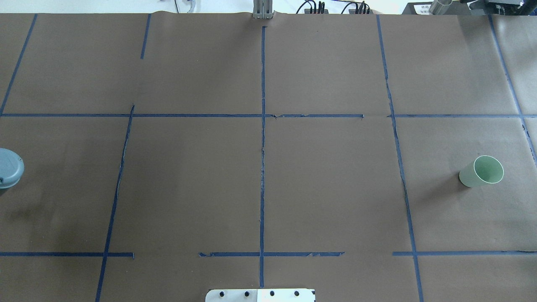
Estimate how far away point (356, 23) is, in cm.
102.4
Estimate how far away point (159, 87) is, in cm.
93.1
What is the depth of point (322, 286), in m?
0.73
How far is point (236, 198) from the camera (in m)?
0.81
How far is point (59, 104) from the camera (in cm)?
90.2
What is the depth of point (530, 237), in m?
0.78
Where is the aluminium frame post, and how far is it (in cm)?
(262, 9), 99.2 cm
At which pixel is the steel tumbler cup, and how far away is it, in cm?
(436, 8), 107.7 cm
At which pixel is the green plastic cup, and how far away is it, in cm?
(486, 170), 80.0 cm
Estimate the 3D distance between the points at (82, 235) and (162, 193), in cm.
22.6
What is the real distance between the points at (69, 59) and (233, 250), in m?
0.83
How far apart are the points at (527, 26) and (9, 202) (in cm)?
173.7
